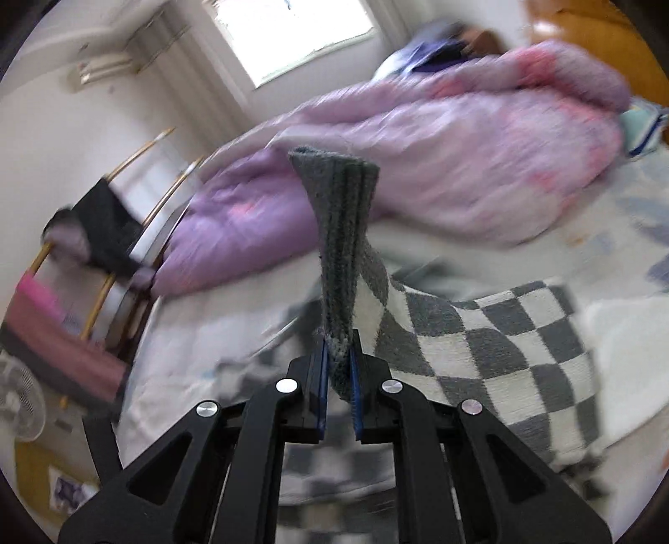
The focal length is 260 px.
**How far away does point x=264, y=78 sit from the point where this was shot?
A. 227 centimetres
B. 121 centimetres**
A.

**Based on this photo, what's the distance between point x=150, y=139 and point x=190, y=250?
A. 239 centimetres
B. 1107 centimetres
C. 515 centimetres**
A.

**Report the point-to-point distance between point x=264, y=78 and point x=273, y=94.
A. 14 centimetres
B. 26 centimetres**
B.

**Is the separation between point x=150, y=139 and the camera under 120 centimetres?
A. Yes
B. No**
B.

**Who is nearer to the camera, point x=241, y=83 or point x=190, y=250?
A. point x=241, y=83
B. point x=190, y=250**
B.

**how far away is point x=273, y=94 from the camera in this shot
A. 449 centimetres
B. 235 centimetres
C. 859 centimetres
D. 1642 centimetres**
B.

